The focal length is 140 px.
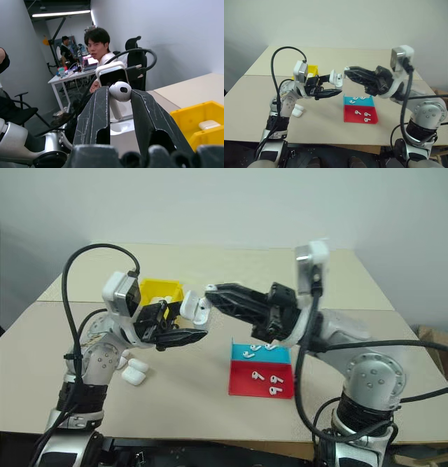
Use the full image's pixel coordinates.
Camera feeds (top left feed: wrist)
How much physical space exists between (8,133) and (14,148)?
3.0 centimetres

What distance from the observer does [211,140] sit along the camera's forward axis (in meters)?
0.299

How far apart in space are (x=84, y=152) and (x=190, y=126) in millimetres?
445

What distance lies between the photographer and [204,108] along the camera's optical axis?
39.5cm

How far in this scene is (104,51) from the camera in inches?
40.06

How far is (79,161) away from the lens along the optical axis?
4.4 cm

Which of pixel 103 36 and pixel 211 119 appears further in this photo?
pixel 103 36

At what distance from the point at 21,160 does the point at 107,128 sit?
294 millimetres

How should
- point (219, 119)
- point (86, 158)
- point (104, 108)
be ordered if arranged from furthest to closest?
1. point (219, 119)
2. point (104, 108)
3. point (86, 158)

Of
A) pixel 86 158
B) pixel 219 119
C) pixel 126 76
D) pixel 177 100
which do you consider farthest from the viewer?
pixel 177 100

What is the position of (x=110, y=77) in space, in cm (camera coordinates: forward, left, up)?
(19.7, 0.0, 0.9)

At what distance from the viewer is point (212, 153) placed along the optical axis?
47mm

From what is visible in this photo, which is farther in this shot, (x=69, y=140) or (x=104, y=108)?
(x=69, y=140)

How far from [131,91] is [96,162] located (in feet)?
0.201

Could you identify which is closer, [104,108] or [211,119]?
[104,108]

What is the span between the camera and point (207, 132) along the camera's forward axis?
291 millimetres

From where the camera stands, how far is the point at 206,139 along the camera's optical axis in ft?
0.977

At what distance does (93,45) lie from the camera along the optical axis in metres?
0.990

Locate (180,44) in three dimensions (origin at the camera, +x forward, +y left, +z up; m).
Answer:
(0.923, -0.469, 0.259)

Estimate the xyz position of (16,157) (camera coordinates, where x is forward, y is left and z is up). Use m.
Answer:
(0.256, 0.176, -0.138)

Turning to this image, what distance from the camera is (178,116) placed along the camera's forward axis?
0.393m

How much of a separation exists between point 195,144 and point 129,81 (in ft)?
0.739
